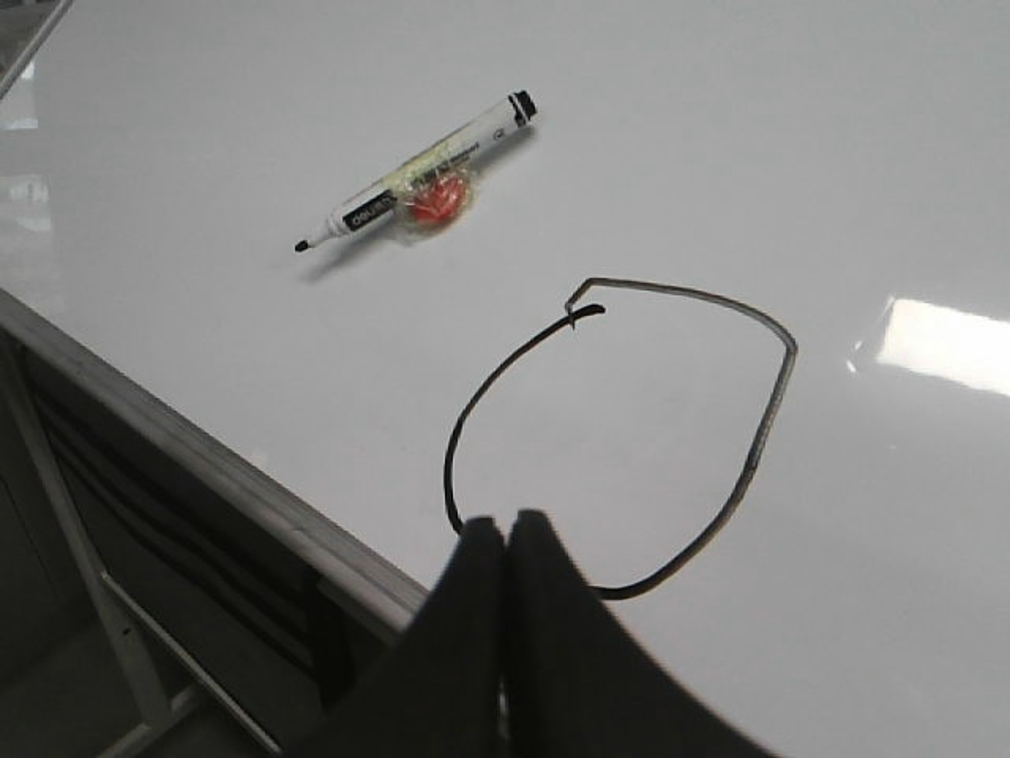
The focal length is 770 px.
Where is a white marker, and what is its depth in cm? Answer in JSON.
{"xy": [502, 119], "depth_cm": 37.1}
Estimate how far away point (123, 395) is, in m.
0.423
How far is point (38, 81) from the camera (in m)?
0.602
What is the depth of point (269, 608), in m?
0.534
